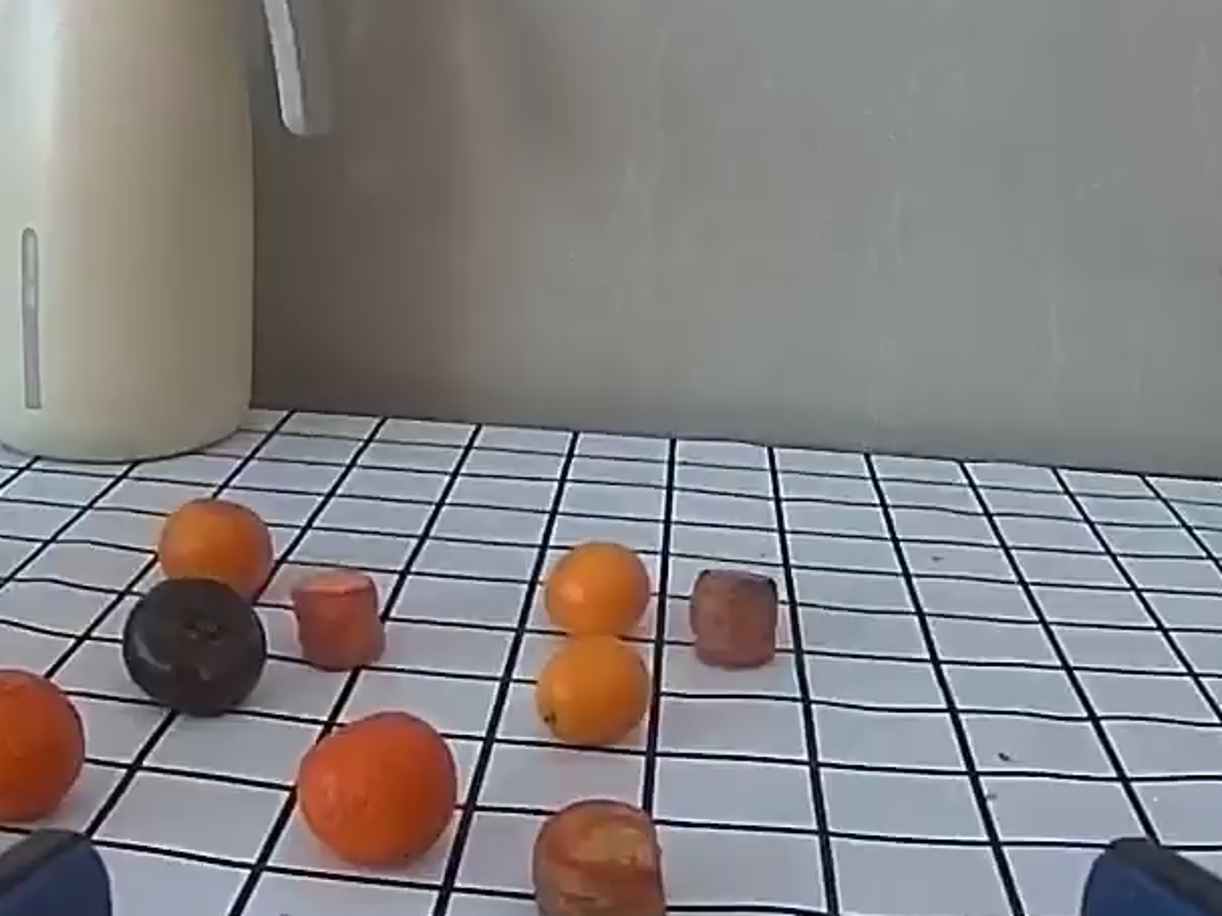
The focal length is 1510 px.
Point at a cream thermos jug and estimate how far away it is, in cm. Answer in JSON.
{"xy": [107, 176], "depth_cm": 60.4}
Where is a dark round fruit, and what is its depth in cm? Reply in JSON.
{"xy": [196, 649], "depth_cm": 42.5}
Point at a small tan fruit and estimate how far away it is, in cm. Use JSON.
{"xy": [598, 856], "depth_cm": 33.4}
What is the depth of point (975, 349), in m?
0.737
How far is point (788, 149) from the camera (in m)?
0.716
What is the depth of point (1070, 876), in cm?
37.1
